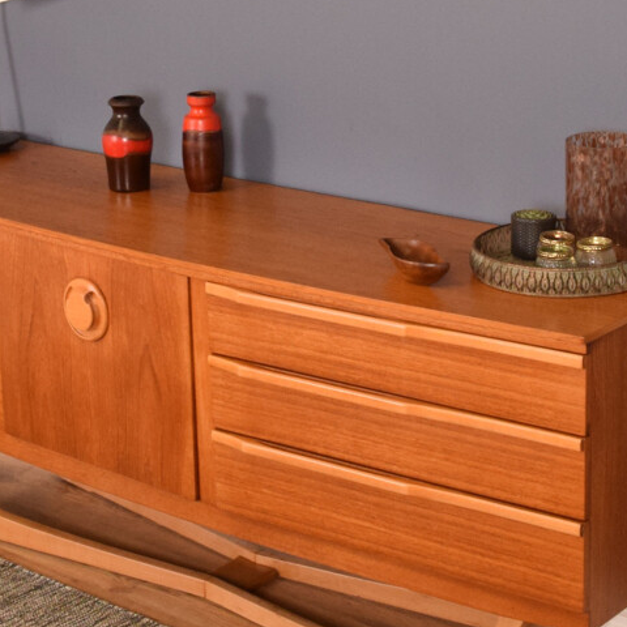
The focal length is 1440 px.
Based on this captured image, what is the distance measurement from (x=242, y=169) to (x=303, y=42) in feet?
0.95

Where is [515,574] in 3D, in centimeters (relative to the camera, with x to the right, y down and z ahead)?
(29, 38, 207)

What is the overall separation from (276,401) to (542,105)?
25.4 inches

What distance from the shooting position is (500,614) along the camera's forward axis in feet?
7.02

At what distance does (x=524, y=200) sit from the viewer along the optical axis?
7.87 ft

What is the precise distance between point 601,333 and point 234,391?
2.08 ft

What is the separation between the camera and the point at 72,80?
3.02 meters

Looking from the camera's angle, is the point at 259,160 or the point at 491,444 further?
the point at 259,160

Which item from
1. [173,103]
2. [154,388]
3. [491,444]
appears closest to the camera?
[491,444]

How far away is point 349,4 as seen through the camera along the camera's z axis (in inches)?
99.5

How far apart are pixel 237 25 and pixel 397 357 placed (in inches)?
35.6

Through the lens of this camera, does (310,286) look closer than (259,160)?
Yes

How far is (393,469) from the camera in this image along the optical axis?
2.14m

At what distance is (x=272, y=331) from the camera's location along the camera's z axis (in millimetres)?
2216

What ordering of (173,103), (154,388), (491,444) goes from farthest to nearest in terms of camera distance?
(173,103), (154,388), (491,444)

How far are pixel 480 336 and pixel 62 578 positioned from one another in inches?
45.6

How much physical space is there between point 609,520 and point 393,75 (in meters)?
0.89

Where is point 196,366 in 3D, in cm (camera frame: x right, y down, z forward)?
(-19, 9, 235)

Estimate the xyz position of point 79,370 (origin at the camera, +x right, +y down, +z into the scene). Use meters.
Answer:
(-0.41, 0.10, 2.51)

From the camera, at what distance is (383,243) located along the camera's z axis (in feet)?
7.25

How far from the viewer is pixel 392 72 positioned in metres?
2.50

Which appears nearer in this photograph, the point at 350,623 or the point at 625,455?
the point at 625,455

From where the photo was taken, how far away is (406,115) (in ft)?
8.22
